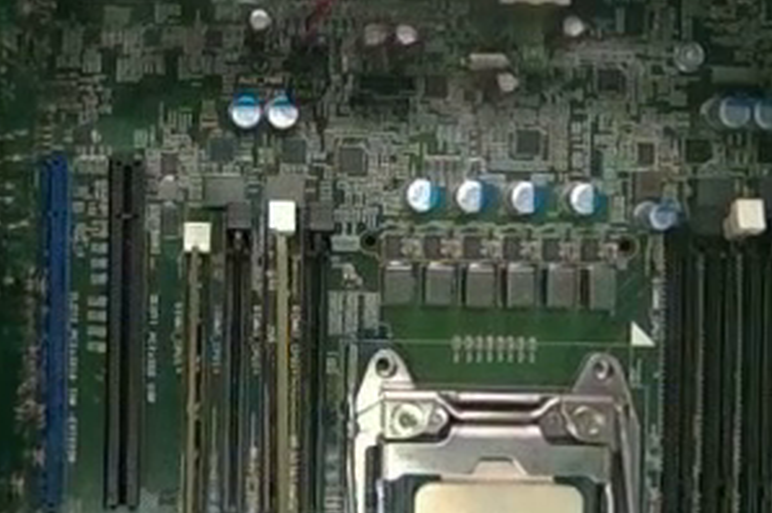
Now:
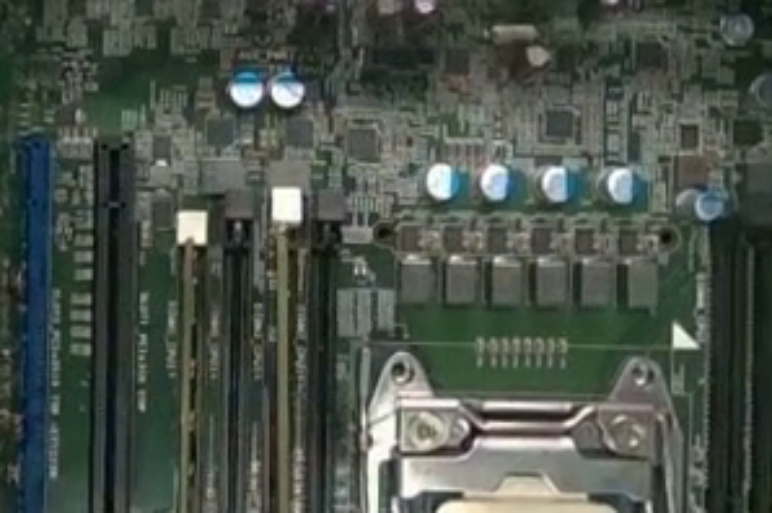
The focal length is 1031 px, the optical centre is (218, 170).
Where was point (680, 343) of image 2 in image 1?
[637, 340]
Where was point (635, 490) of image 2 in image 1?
[597, 473]
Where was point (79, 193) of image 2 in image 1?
[94, 205]
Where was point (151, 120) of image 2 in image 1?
[160, 139]
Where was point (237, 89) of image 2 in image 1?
[237, 111]
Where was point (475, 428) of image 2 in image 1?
[452, 417]
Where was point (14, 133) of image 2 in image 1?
[38, 152]
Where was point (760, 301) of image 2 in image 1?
[709, 303]
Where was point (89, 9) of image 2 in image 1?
[103, 38]
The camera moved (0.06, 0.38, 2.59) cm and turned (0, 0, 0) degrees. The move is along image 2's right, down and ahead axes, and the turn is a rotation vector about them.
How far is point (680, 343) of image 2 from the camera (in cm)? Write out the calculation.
Same point in image 1: (637, 340)
Lens distortion: small
With the camera's turn undone = (637, 340) rotated by (0, 0, 0) degrees = (637, 340)
Parallax in x = 637 − 680 = -43 px
Pixels from centre = 637 − 218 = 419 px
Depth = (focal length × move right − pixels from centre × move ahead) / parallax = (1031 × 0.06 − 419 × 2.59) / (-43) = (61.86 − 1085.21) / (-43) = -1023.35 / (-43) = 23.8 cm
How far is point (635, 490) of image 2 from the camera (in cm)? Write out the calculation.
Same point in image 1: (597, 473)
Lens distortion: small
With the camera's turn undone = (597, 473) rotated by (0, 0, 0) degrees = (597, 473)
Parallax in x = 597 − 635 = -38 px
Pixels from centre = 597 − 218 = 379 px
Depth = (focal length × move right − pixels from centre × move ahead) / parallax = (1031 × 0.06 − 379 × 2.59) / (-38) = (61.86 − 981.61) / (-38) = -919.75 / (-38) = 24.2 cm
